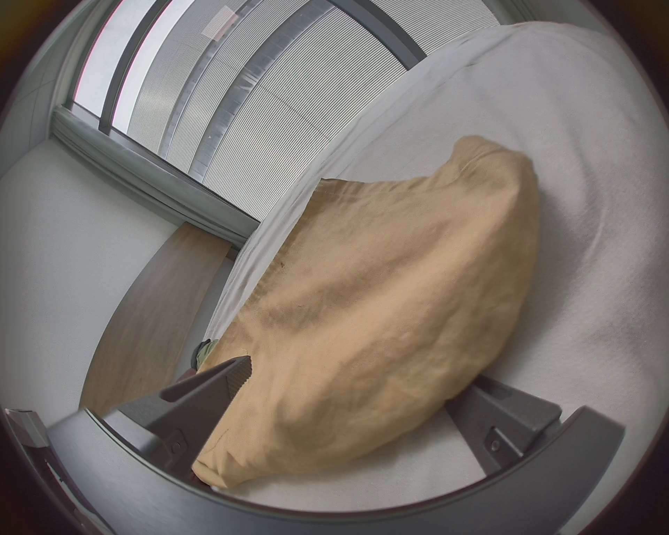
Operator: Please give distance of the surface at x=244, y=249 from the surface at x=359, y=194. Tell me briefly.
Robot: Straight line: 1.024 m.
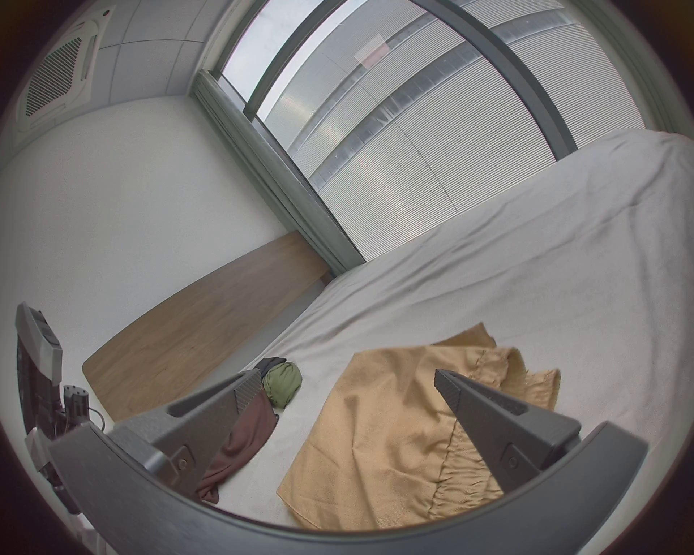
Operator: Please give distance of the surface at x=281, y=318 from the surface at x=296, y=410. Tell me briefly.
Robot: Straight line: 0.764 m.
